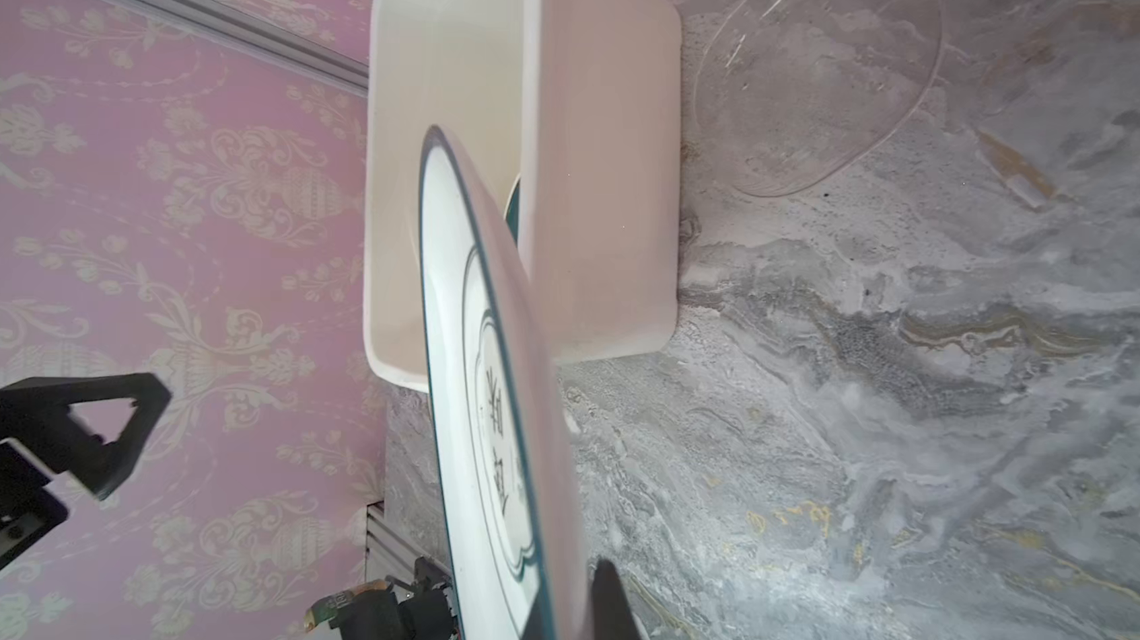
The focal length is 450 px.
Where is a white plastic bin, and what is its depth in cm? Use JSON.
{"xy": [493, 74], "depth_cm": 45.4}
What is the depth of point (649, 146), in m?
0.337
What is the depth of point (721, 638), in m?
0.345
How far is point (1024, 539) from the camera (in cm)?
23.1
